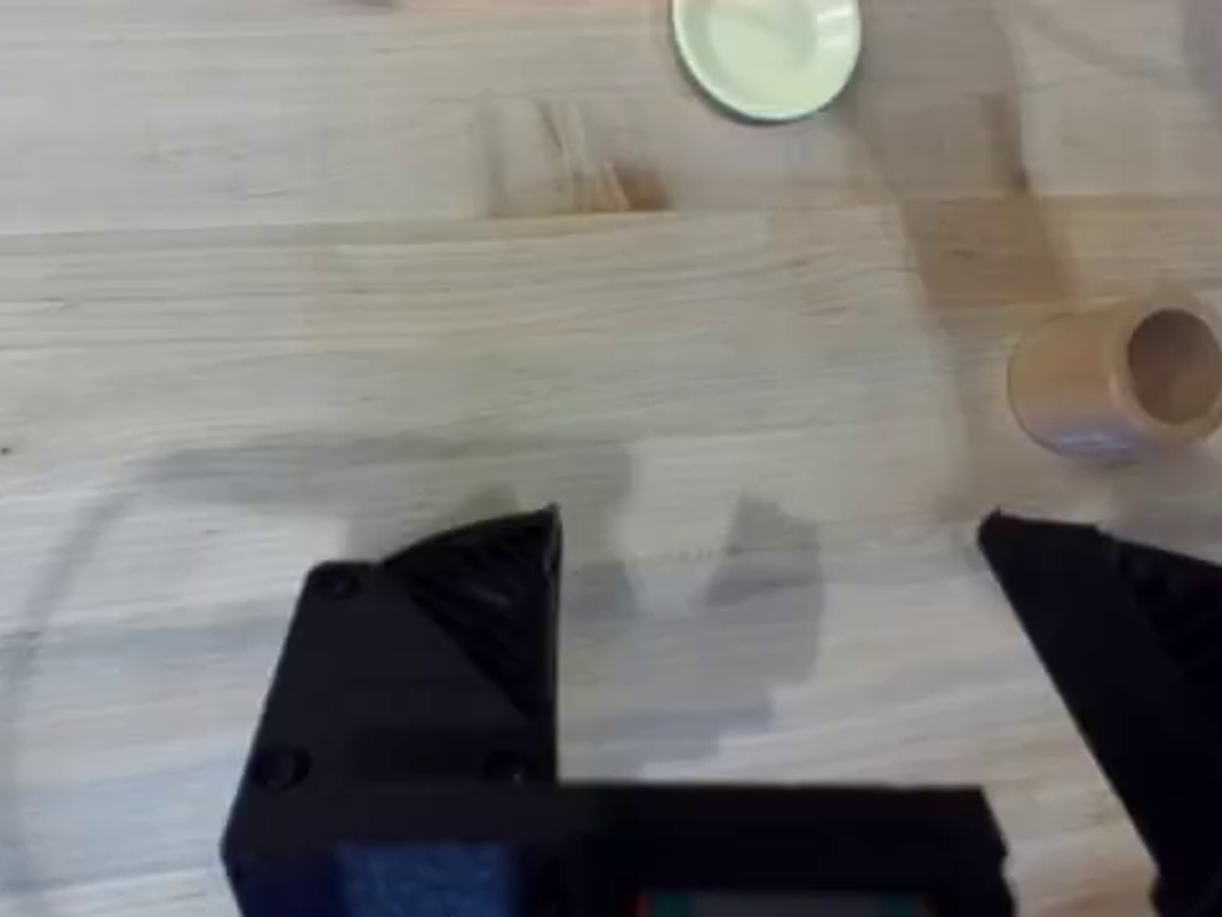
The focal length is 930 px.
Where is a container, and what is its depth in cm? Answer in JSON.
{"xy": [1121, 380], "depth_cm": 34.6}
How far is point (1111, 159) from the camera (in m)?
0.413
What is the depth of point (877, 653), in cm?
38.4
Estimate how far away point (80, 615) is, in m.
0.325
